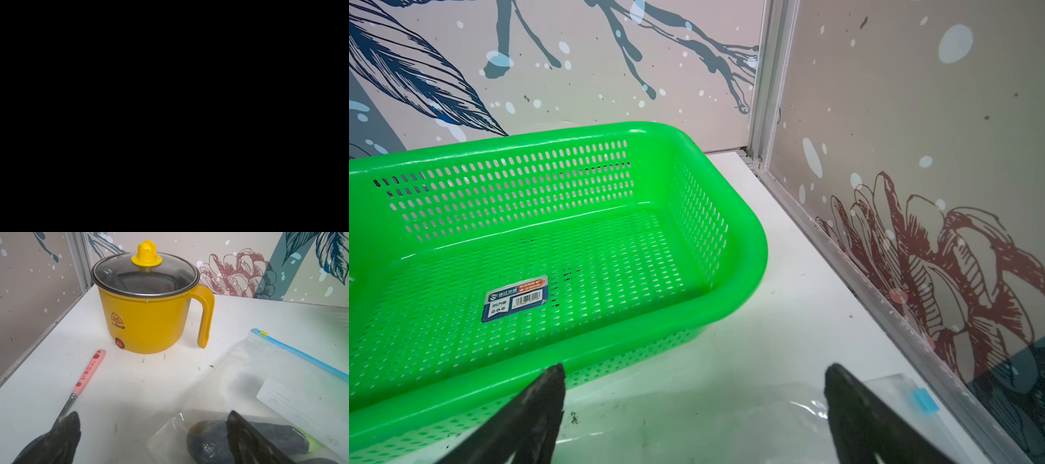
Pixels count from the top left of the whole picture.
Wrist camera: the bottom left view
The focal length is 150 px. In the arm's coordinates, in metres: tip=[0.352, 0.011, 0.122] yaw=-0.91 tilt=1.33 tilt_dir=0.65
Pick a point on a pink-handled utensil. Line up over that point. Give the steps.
Pink-handled utensil: at (90, 371)
Spot straight below the gripper: (148, 461)
Offset right in the image ≈ -0.094 m
Offset up in the image ≈ 0.104 m
Image right, in the arm's axes = (cos(yaw), sin(yaw)) = (cos(-0.91), sin(-0.91)) = (0.614, -0.790)
Image up, in the arm's axes = (-sin(yaw), cos(yaw)) = (0.790, 0.614)
Move = offset right × image right + offset up × image up = -0.094 × (0.614, -0.790) + 0.104 × (0.790, 0.614) = (0.024, 0.138) m
Target = tip + move = (0.352, 0.011) + (0.024, 0.138) = (0.376, 0.149) m
Distance to move = √(0.024² + 0.138²) = 0.140 m
Lined up before the move (within 0.02 m)? 0.140 ≥ 0.02, so no
